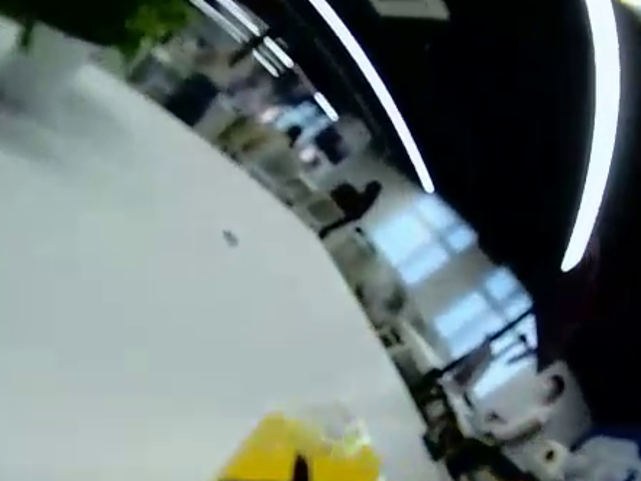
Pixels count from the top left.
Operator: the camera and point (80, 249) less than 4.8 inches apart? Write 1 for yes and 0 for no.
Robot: 0
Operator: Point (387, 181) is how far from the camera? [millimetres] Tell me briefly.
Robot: From where the picture was taken, point (387, 181) is about 5757 millimetres away.
